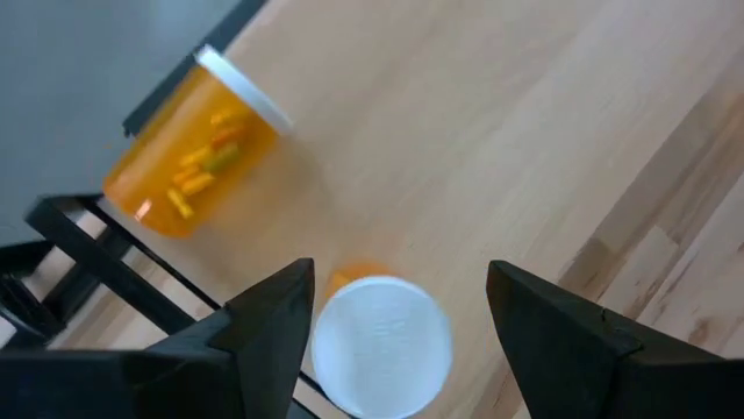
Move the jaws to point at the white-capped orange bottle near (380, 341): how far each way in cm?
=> Left: 0.8 centimeters / down: 0.9 centimeters
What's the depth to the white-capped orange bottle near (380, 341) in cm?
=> 9.7 centimeters
